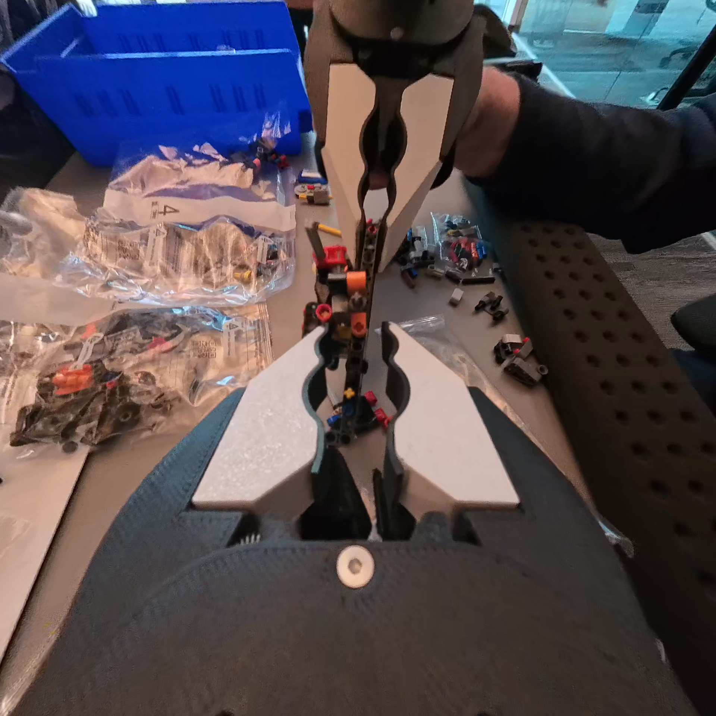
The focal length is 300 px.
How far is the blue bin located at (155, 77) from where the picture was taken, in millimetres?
311 mm.

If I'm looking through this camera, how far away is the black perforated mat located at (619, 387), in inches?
8.2 in.

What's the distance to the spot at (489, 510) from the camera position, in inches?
2.4 in.

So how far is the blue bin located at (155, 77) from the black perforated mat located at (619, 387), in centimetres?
51.0 cm.

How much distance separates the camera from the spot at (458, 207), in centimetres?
34.6 cm.

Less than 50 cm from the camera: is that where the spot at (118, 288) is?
Yes.

